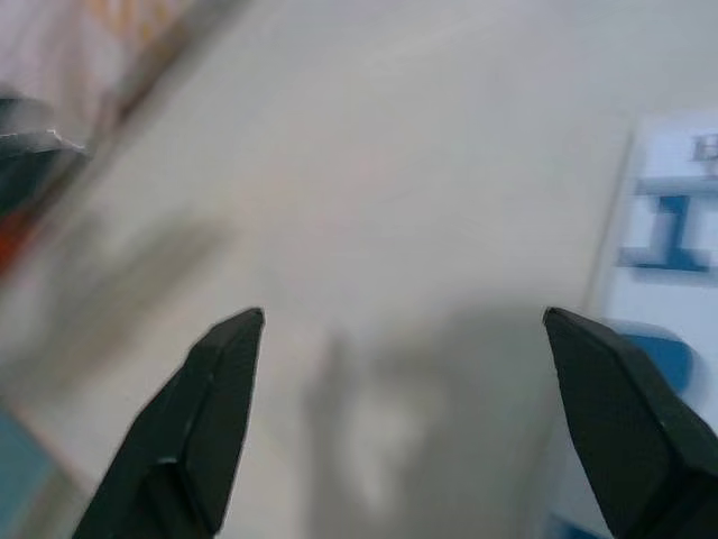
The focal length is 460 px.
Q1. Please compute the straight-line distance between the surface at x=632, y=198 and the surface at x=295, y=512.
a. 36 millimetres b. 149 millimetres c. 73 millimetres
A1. b

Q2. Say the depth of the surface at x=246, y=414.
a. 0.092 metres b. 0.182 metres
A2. a

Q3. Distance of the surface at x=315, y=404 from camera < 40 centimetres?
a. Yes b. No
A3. a

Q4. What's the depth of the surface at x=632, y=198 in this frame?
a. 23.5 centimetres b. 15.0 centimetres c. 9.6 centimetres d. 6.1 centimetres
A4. b

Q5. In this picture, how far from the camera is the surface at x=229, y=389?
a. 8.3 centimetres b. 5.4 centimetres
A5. a

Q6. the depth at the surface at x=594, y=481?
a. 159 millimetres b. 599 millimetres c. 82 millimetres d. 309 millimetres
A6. c

